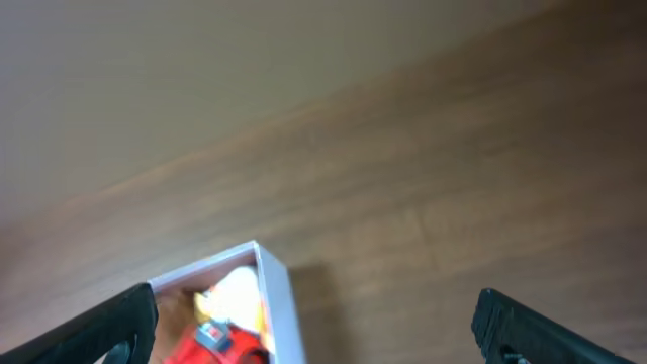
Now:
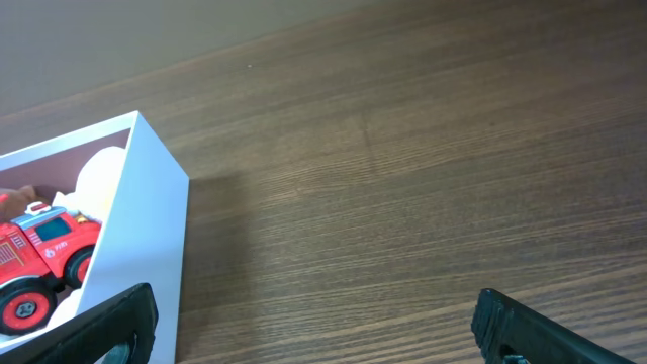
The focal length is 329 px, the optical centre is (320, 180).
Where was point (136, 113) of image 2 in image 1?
[254, 241]
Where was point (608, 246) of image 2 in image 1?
[615, 344]
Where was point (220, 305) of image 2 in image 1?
out of view
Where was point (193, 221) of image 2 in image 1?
[301, 308]
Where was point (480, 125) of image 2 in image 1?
[516, 223]
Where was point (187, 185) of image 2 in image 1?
[287, 274]
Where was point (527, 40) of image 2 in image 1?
[553, 124]
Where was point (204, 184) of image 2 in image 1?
[300, 273]
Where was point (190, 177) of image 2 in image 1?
[287, 265]
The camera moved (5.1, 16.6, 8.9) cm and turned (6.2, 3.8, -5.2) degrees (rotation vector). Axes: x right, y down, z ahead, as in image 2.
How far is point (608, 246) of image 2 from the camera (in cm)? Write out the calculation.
Match in image 1: (615, 344)
Lens distortion: small
Without the rotation = (615, 344) rotated by (-6.2, -3.8, 5.2) degrees = (578, 406)
Shift in y = 406 - 246 = 160 px
Pixels from centre = 406 - 180 = 226 px
Depth = (focal length * move down - pixels from centre * move ahead) / shift = (329 * 16.6 - 226 * 8.9) / 160 = (5461.4 - 2011.4) / 160 = 3450 / 160 = 21.6 cm
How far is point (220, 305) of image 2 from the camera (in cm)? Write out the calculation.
Match in image 1: out of view, so can't triangulate
Depth ≈ 24.4 cm
